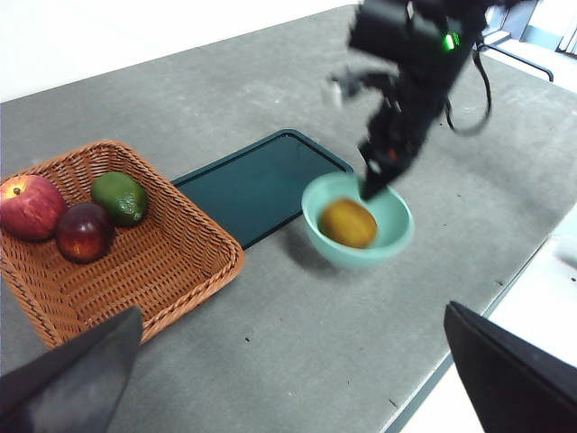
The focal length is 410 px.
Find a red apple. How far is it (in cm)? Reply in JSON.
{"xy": [32, 205], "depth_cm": 45.0}
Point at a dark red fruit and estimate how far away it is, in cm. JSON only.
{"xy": [84, 233], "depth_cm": 44.4}
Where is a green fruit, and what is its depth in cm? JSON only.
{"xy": [120, 198], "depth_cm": 48.6}
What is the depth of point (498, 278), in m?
0.520
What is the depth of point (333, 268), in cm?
51.0
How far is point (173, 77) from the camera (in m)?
0.815
